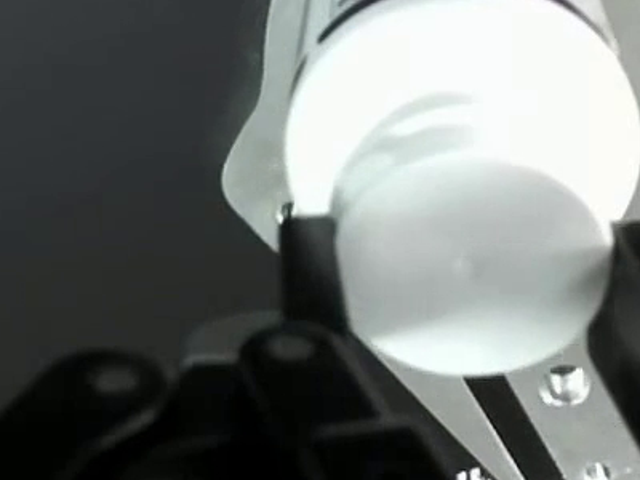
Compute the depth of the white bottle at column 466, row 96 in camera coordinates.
0.164 metres
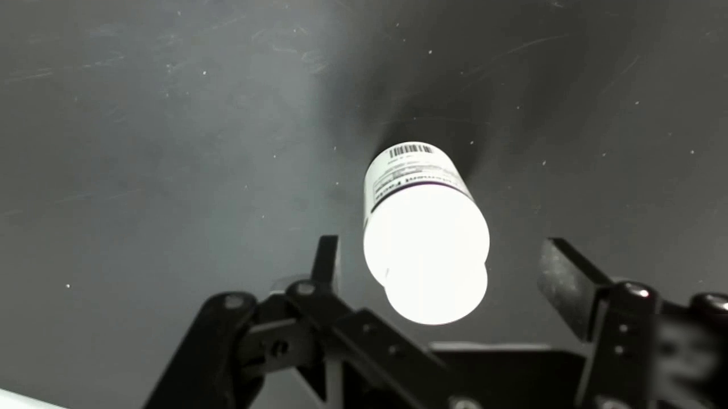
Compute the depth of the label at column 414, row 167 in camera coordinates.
0.201 metres
